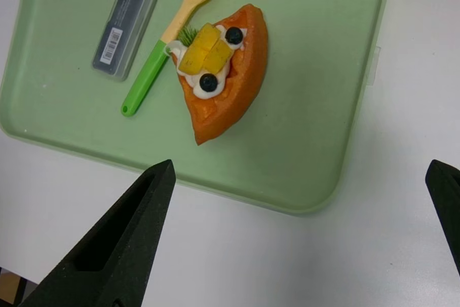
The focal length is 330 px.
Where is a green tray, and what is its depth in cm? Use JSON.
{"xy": [271, 164], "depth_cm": 27.1}
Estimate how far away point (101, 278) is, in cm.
7.4
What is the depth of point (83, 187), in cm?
33.0
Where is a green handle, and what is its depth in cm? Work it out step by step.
Pixel: (149, 72)
Edge pixels: (124, 115), (165, 44)
Apparent span = √((165 − 124)² + (115 − 44)²) = 82 px
Real span ≈ 7.7 cm
Depth = focal length × real span / apparent span = 330 × 7.7 / 82 = 31.0 cm
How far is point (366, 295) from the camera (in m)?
0.243
